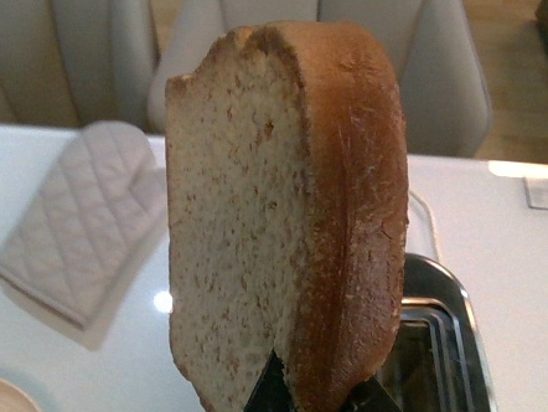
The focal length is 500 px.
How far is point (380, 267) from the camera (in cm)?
7.9
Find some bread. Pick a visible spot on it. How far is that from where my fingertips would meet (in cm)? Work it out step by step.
Where the fingertips would meet: at (309, 352), depth ≈ 10.0 cm
Bread: at (287, 149), depth ≈ 8.7 cm
Ahead = object depth - fingertip depth = 8.7 - 10.0 = -1.3 cm
Right of the fingertips ≈ -0.5 cm
Down from the fingertips ≈ -3.9 cm
Distance = √(ahead² + right² + down²) = √((-1.3)² + (-0.5)² + (-3.9)²) = 4.1 cm
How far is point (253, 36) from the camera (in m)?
0.102
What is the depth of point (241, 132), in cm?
11.3
